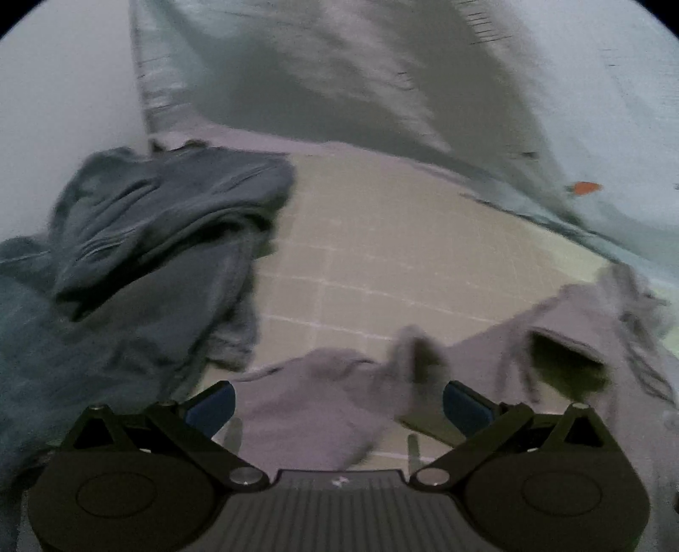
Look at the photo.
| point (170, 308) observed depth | 188 millimetres |
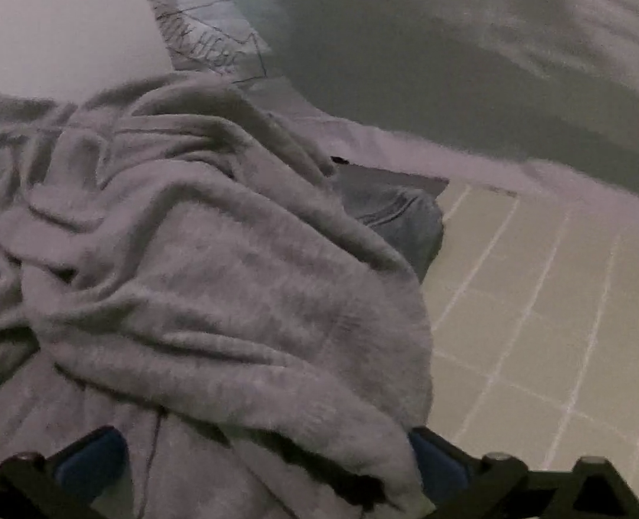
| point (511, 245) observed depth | 242 millimetres |
